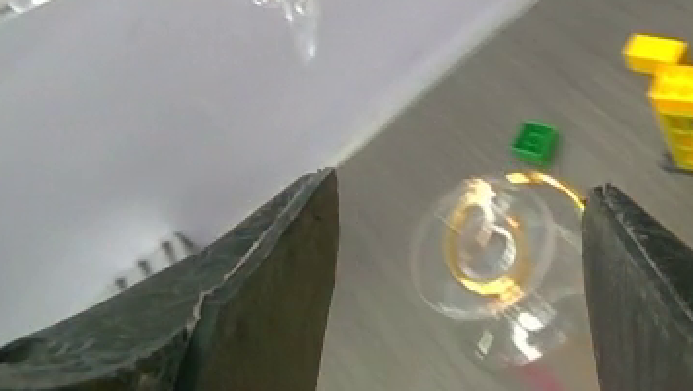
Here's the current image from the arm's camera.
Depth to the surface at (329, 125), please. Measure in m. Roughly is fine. 0.94
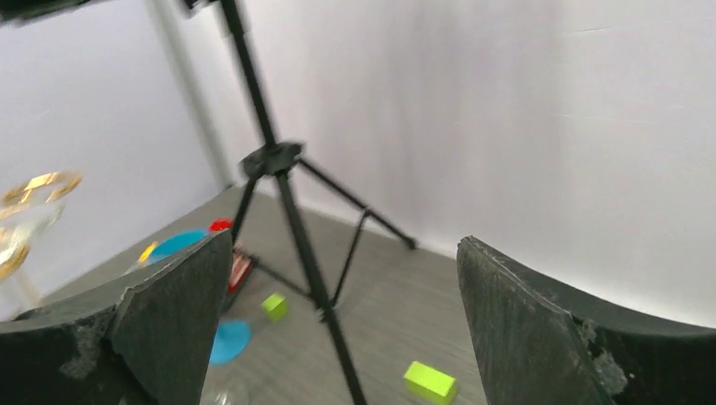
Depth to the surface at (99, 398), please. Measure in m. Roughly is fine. 0.07
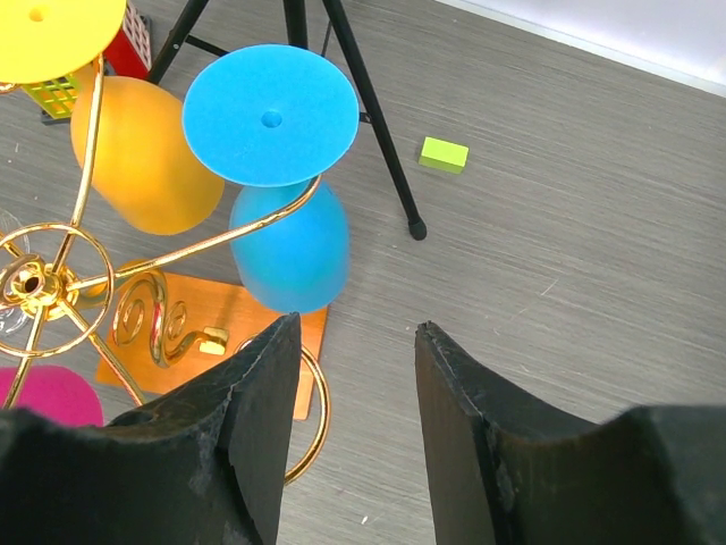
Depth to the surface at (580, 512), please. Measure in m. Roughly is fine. 0.04
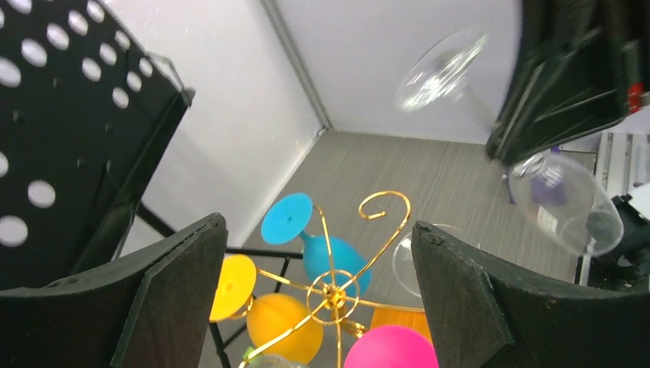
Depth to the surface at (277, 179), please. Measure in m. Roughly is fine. 0.99
